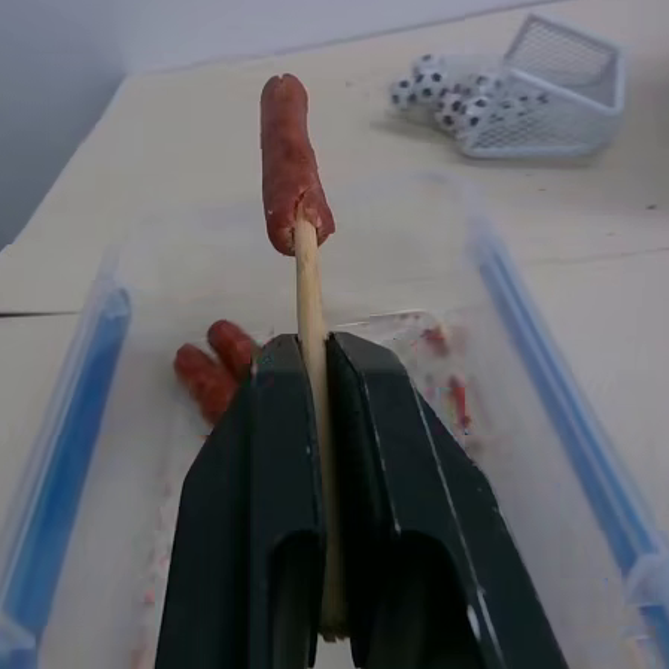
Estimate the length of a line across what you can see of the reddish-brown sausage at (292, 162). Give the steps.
True size ≈ 1.3 cm
Opposite edges: (263, 169), (315, 158)
Size in the image = √((315 − 263)² + (169 − 158)²) = 53 px
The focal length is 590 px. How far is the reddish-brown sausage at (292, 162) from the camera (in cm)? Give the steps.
Depth = focal length × true size / size in the image = 590 × 1.3 / 53 = 14.5 cm
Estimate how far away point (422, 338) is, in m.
0.240
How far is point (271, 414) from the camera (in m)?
0.069
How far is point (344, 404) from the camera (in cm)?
7.6
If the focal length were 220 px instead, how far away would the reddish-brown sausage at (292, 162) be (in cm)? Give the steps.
Depth = focal length × true size / size in the image = 220 × 1.3 / 53 = 5.4 cm
